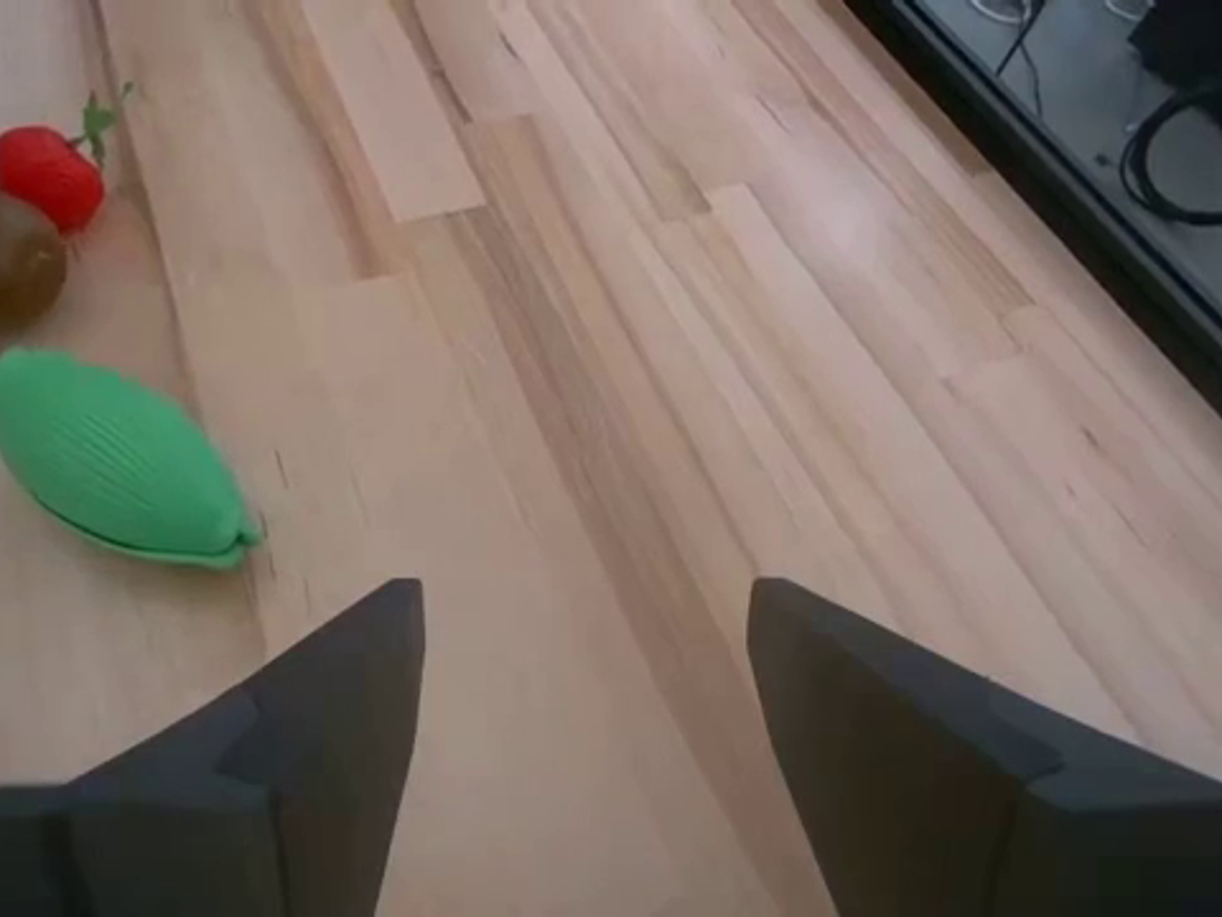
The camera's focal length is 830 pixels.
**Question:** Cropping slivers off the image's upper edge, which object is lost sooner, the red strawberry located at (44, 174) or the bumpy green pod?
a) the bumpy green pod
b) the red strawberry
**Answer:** b

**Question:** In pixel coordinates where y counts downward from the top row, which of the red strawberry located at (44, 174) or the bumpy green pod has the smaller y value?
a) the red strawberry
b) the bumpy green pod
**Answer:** a

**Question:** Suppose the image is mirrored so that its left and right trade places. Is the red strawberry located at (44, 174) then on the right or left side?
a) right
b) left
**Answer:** a

